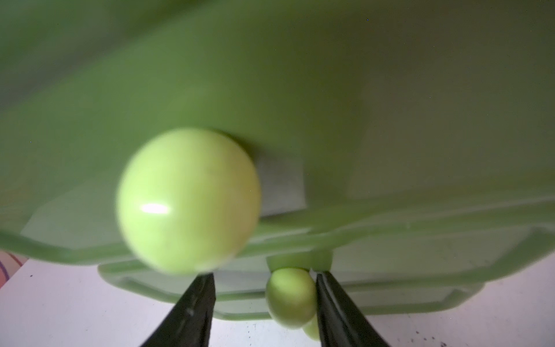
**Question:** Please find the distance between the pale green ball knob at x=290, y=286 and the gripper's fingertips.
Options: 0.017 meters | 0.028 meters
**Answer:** 0.017 meters

